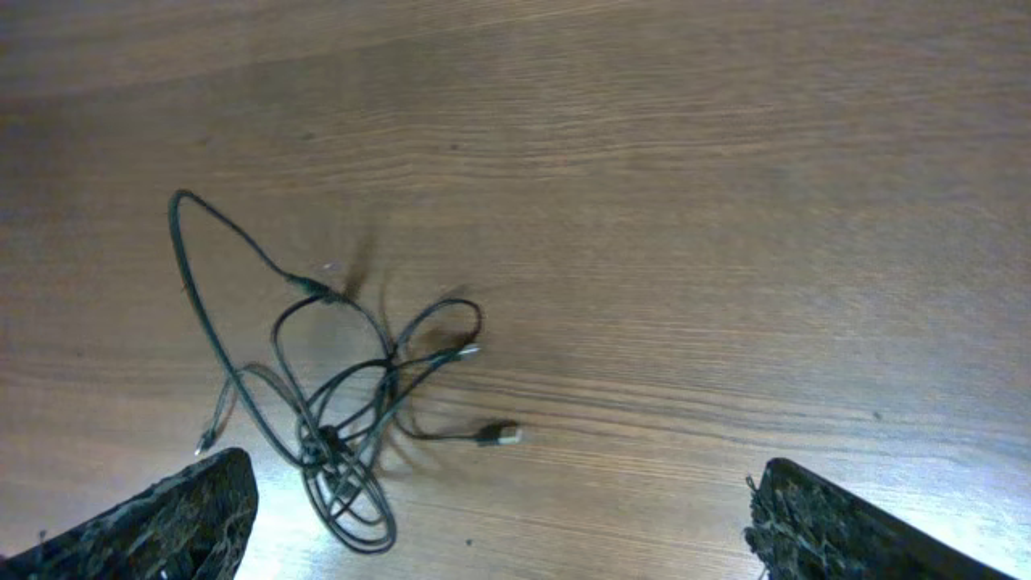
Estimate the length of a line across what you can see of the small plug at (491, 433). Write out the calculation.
Physical span ≈ 3.4 cm
Opposite edges: (474, 435), (520, 431)
Apparent span = √((520 − 474)² + (435 − 431)²) = 46 px
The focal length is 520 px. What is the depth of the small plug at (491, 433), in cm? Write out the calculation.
Distance from the camera = focal length × physical span ÷ apparent span = 520 × 3.4 ÷ 46 = 38.4 cm
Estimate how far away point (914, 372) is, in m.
0.291
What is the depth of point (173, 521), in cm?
7.2
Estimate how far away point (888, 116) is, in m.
0.289
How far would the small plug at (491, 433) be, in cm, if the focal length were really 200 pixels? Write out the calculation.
Distance from the camera = focal length × physical span ÷ apparent span = 200 × 3.4 ÷ 46 = 14.8 cm
